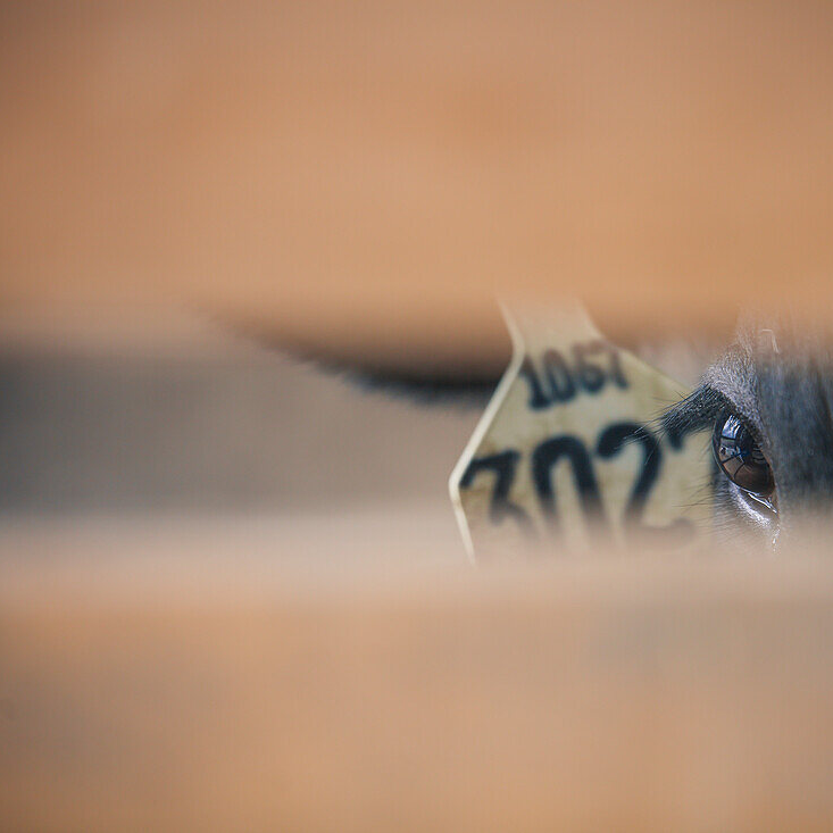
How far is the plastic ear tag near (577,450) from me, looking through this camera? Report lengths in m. About 0.359 m
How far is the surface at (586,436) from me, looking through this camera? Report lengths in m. About 0.357 m
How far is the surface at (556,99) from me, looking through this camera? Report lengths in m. About 0.126 m
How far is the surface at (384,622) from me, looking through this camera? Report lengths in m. About 0.125 m
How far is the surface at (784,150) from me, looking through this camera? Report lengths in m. About 0.127 m
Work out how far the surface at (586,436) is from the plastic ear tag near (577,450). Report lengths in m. About 0.005 m
